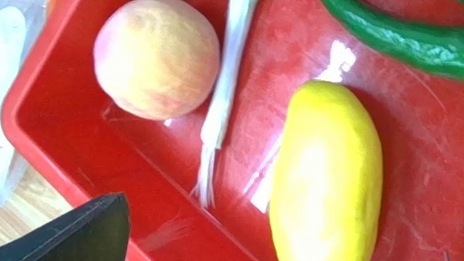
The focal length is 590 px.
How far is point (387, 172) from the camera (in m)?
0.355
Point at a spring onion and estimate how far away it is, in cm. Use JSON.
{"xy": [228, 47], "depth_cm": 37.3}
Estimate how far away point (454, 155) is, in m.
0.341
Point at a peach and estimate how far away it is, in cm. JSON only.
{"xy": [156, 56], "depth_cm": 33.2}
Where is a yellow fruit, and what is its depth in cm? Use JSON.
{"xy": [326, 187], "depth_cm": 31.0}
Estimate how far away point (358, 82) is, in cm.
35.8
